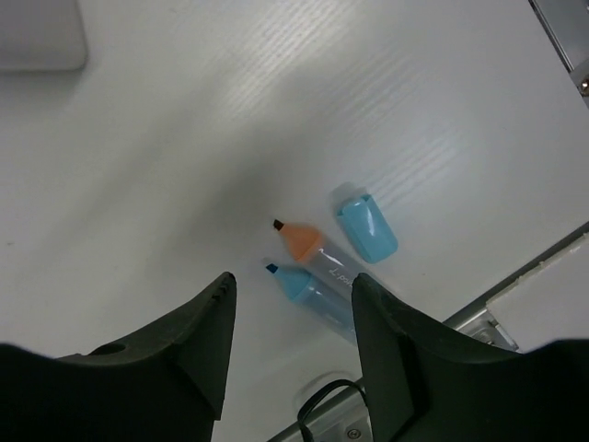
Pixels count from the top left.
<question>Measure the gap from the fingertips to the orange-tipped marker seen at (302, 241). Measure in millimetres. Format: JSON</question>
<answer>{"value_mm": 72}</answer>
<question>How far ahead of the fingertips is the blue-tipped marker seen at (299, 281), measured along the gripper's pointing direction? Measure in millimetres. Format: JSON</question>
<answer>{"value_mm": 43}</answer>
